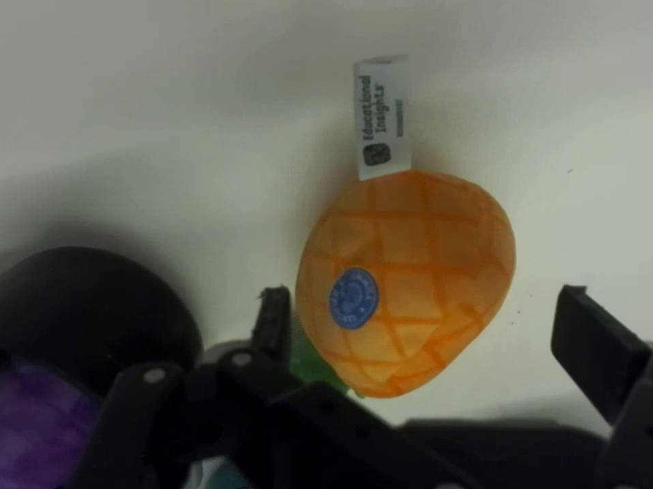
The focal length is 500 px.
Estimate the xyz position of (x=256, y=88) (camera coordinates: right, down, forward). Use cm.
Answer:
(-3.1, -7.0, 22.3)

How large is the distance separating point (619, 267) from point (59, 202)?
28.5 cm

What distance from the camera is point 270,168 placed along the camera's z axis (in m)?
0.237

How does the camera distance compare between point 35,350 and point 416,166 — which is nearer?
point 35,350

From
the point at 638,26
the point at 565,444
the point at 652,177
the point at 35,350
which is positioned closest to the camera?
the point at 565,444

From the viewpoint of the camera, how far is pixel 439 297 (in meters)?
0.165

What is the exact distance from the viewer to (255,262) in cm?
25.8

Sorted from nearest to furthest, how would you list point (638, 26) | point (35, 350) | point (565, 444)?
point (565, 444)
point (35, 350)
point (638, 26)

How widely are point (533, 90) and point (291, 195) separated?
12.0 centimetres

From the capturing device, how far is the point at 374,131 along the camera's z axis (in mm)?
174

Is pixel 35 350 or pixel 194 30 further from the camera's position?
pixel 194 30

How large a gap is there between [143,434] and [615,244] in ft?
0.805

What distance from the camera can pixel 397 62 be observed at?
16.1cm

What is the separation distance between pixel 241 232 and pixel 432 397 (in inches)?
5.84

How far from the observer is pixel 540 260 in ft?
0.843

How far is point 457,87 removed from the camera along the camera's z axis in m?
0.223

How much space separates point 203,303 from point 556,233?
186 mm

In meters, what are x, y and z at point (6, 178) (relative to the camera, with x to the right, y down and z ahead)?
(-0.154, -0.032, 0.240)

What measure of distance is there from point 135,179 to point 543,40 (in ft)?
0.638

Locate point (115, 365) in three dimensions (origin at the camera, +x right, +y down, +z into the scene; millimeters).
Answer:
(-81, 47, 192)

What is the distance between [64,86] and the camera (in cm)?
22.3

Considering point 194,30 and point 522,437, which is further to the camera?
point 194,30

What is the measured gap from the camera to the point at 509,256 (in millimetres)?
178
